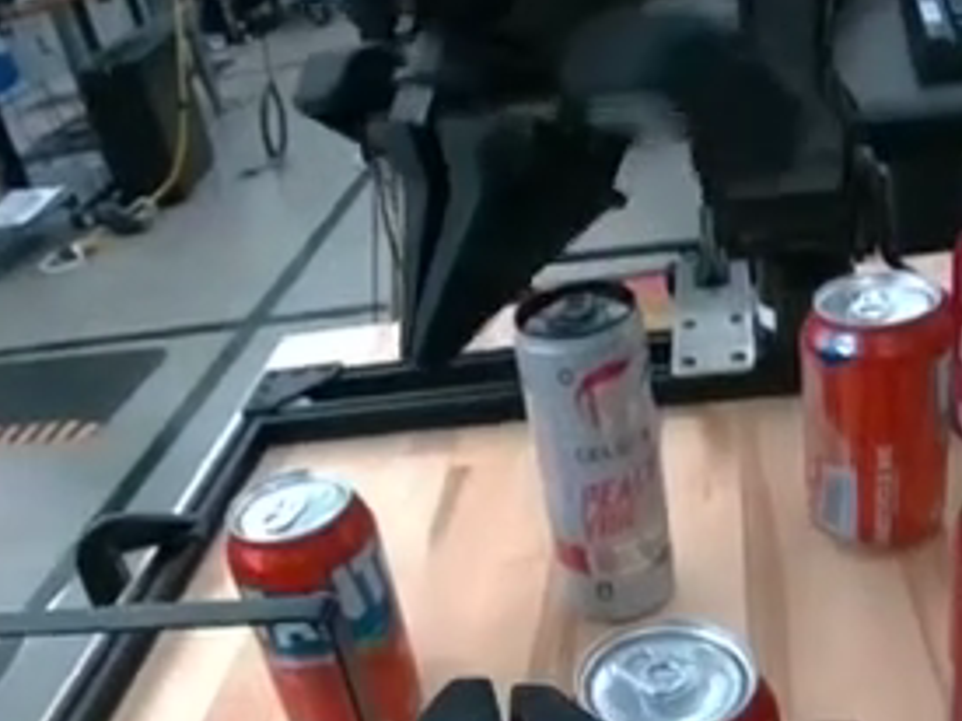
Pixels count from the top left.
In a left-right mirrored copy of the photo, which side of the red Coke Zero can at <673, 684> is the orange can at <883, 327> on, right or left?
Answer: left
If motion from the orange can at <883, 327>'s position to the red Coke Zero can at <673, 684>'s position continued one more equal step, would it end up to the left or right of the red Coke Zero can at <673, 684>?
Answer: left
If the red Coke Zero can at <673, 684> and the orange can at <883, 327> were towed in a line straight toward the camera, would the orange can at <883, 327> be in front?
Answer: no
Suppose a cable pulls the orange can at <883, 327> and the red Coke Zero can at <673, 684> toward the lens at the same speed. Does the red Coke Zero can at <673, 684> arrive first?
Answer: yes
